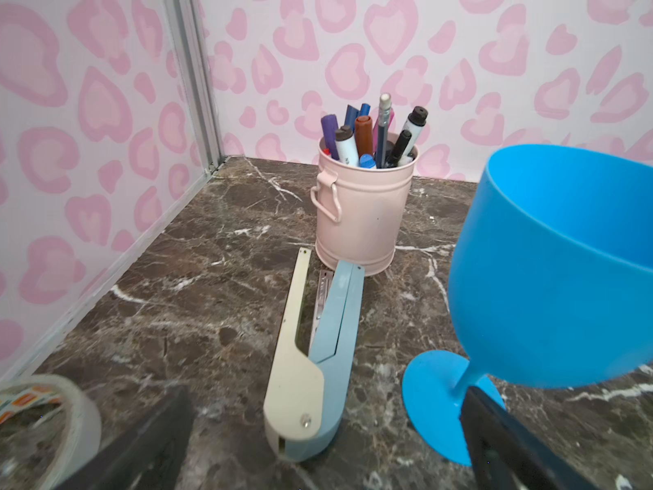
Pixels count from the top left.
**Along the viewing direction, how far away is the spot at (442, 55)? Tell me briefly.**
0.40 m or so.

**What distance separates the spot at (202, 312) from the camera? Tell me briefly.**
Close to 0.25 m.

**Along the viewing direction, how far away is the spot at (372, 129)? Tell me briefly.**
Maybe 0.22 m.

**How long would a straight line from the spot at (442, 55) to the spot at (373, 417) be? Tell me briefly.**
0.44 m

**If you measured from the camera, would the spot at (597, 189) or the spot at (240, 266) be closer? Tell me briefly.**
Pretty sure it's the spot at (597, 189).

